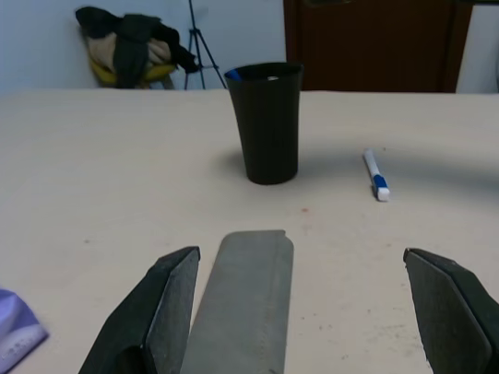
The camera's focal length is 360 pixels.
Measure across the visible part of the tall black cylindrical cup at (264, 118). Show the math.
Physical span ~ 13.0 cm
Opposite edges: (264, 64), (264, 183)
Span in the image = 183 - 64 = 119 px
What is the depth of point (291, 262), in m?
0.273
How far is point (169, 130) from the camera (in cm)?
58.2
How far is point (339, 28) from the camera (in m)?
1.932
